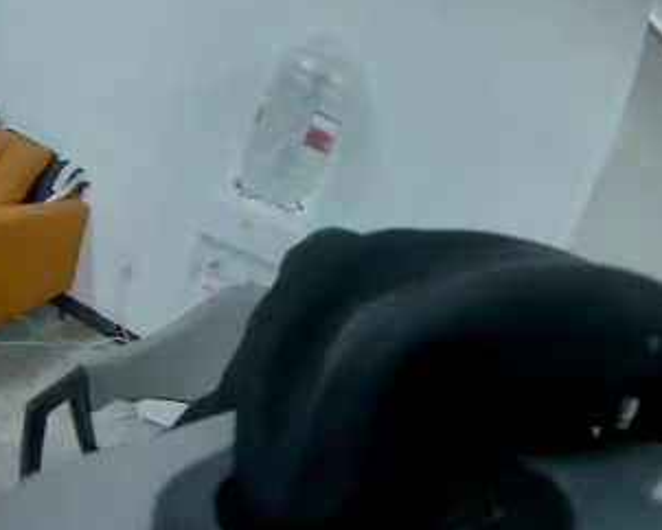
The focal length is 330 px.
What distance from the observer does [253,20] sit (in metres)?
1.016

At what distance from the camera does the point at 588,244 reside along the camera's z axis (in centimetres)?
129.1

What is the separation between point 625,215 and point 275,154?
1.623 meters

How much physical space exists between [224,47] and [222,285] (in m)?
0.873

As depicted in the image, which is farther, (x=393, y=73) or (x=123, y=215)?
(x=123, y=215)

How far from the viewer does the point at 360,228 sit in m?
1.225

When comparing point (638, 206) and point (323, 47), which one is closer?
point (323, 47)

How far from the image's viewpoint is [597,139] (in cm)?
115.3

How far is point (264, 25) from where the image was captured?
102.2 centimetres

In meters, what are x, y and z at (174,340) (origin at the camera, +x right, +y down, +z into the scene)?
(-0.292, 0.145, 0.585)

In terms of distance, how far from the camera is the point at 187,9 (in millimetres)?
997

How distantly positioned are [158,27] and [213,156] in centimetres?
58.1

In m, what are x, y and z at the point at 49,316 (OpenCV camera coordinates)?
(-1.291, 0.261, 1.260)

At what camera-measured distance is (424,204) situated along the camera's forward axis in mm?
1208

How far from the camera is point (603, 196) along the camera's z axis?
4.036 ft

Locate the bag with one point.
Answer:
(478,333)

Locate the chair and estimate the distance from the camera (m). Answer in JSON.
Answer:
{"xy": [139, 377], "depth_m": 0.550}

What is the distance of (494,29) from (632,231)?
46.26 inches

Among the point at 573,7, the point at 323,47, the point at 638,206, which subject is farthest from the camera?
the point at 638,206
